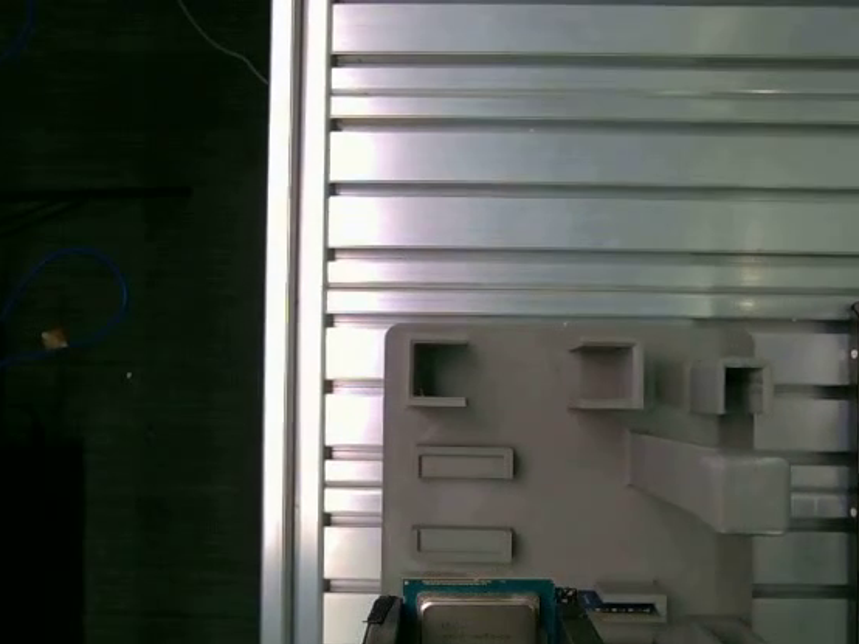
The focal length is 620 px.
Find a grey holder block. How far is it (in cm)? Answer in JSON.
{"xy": [737, 492], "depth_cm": 22.1}
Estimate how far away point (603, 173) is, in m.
0.369
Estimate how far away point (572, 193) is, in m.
0.370
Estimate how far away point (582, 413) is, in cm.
36.0
